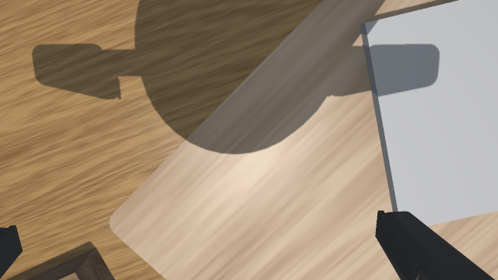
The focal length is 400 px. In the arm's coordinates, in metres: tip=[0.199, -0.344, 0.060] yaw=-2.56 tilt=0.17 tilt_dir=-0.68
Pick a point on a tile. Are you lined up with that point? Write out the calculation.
Tile: pixel (437, 107)
Going straight down, the gripper lands at: (229, 143)
Gap right in the picture ≈ 0.099 m
Gap up in the picture ≈ 0.018 m
Picture right, in the arm's axes = (cos(yaw), sin(yaw)) = (cos(-2.56), sin(-2.56)) = (-0.836, -0.549)
Picture up, in the arm's axes = (-sin(yaw), cos(yaw)) = (0.549, -0.836)
Move = gap right × picture right + gap up × picture up = 0.099 × (-0.836, -0.549) + 0.018 × (0.549, -0.836) = (-0.073, -0.069) m
Goal = tip + move = (0.199, -0.344) + (-0.073, -0.069) = (0.126, -0.413) m
Distance to move = √((-0.073)² + (-0.069)²) = 0.100 m
Lined up (within 0.02 m)? 0.100 ≥ 0.02, so no
